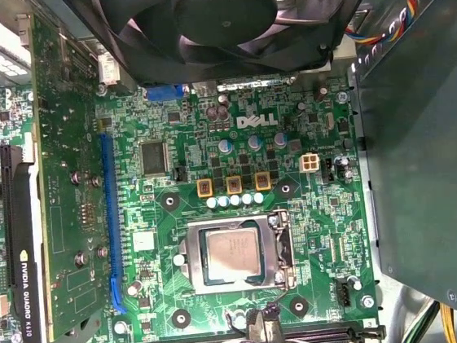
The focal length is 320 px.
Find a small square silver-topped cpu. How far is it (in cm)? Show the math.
Position in the image: (233, 248)
Opposite edges: (208, 256), (259, 253)
Size in pixels = sqrt((259 - 208)**2 + (256 - 253)**2) = 51 px
Actual size ~ 3.2 cm
Distance = focal length * actual size / size in pixels = 320 * 3.2 / 51 = 20.1 cm
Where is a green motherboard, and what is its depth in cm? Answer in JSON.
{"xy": [196, 168], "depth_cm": 21.0}
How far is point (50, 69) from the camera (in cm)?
15.3
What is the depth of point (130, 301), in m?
0.206
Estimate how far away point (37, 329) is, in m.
0.136
